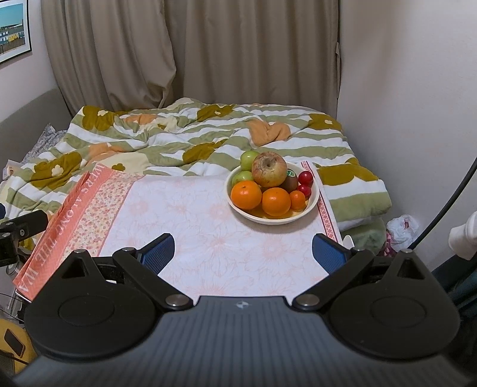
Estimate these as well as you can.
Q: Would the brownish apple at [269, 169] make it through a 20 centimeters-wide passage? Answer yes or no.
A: yes
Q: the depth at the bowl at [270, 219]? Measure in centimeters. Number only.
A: 42.7
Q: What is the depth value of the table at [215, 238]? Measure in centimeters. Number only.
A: 40.7
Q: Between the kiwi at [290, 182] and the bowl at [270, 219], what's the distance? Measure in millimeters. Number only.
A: 94
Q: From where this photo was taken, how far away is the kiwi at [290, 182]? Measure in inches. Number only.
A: 18.3
